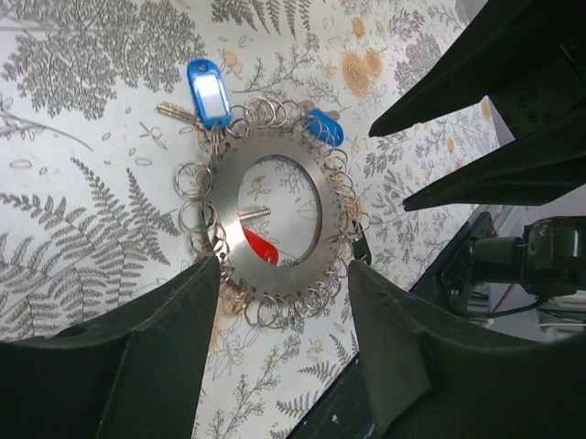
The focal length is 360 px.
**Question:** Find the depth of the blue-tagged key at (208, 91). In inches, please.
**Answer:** 9.6 inches

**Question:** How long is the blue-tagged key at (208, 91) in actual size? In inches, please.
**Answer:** 1.9 inches

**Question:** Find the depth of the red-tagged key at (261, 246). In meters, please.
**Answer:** 0.260 meters

